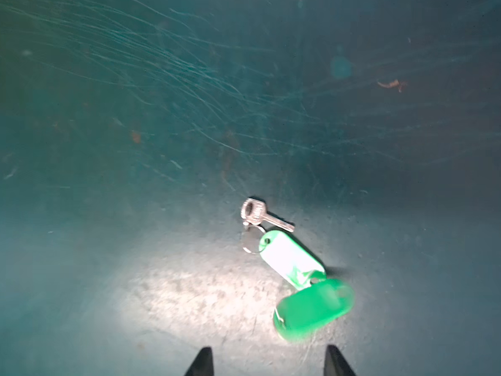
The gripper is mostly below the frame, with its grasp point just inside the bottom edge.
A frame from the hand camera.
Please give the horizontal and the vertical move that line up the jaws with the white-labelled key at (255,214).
Left 0.5 centimeters, up 0.2 centimeters.
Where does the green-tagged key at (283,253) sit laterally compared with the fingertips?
Right 1.3 centimeters.
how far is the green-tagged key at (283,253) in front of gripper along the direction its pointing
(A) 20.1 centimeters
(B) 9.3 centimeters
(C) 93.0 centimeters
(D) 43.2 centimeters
(B)
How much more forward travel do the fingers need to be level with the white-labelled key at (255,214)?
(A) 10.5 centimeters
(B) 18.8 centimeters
(A)
